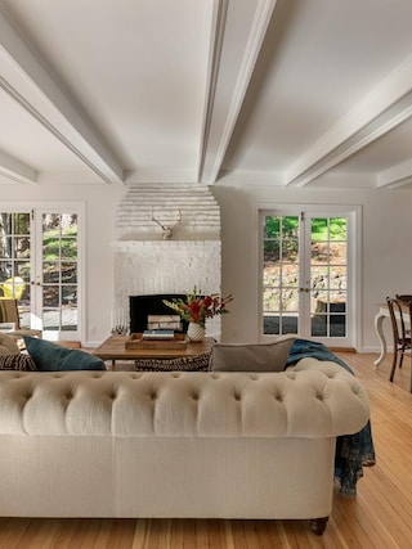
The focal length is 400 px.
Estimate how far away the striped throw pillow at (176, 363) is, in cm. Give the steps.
Endpoints: (136, 369), (209, 361)
Real size ≈ 38.4 cm
Size in the image = √((209 - 136)² + (369 - 361)²) = 73 px
Distance = focal length × real size / size in the image = 400 × 38.4 / 73 = 210.4 cm
